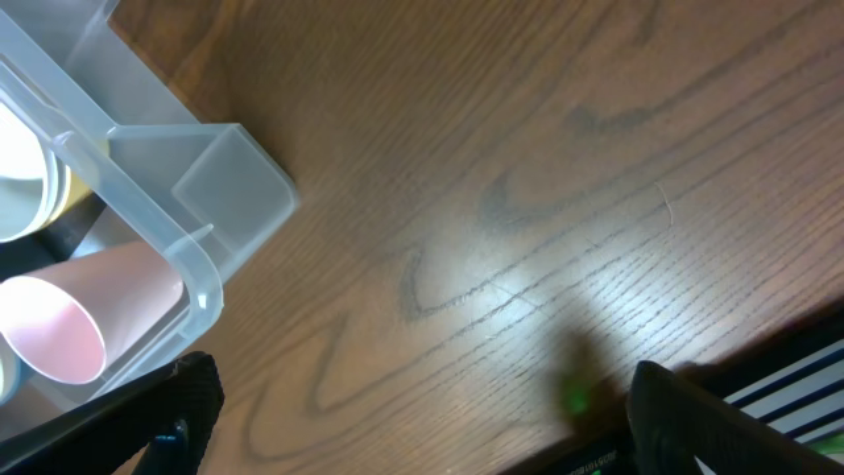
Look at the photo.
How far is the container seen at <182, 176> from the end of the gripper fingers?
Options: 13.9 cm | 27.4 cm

27.4 cm

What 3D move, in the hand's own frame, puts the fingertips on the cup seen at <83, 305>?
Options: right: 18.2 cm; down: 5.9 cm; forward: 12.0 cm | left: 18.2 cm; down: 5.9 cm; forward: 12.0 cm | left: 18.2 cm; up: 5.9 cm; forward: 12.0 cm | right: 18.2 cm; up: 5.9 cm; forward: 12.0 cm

left: 18.2 cm; down: 5.9 cm; forward: 12.0 cm

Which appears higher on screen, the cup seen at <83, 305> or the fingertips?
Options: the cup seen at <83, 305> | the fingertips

the cup seen at <83, 305>

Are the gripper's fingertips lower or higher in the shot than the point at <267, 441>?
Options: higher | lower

higher

